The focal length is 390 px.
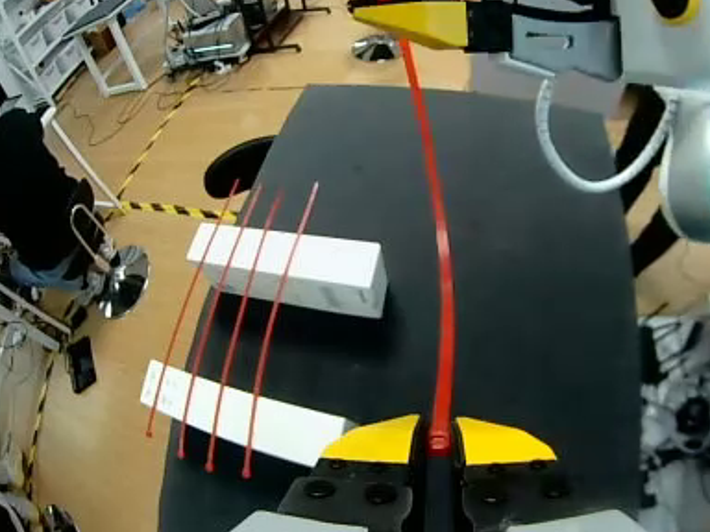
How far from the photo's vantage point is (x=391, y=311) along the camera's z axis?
22.34 inches

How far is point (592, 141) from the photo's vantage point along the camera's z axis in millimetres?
663

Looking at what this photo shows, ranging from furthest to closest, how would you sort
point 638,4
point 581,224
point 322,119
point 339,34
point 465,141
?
point 339,34, point 322,119, point 465,141, point 581,224, point 638,4

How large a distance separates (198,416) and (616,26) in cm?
52.3

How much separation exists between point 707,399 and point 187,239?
6.963 feet

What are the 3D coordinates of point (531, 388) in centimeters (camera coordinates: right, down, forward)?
(23.3, 17.2, 47.6)

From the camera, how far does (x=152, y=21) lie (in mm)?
3366

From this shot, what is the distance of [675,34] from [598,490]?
1.748 ft

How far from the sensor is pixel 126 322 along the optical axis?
1.58 m

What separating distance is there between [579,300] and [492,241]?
0.550 feet

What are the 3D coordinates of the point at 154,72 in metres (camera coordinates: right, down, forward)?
(-1.746, -1.511, 2.643)

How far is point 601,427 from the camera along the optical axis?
1.400 feet

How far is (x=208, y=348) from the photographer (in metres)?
0.58

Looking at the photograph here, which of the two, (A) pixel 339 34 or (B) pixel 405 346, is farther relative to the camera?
(A) pixel 339 34

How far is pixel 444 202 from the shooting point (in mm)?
642

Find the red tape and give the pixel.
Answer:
[442,246]

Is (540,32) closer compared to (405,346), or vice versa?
(540,32)

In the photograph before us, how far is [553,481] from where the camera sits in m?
0.06
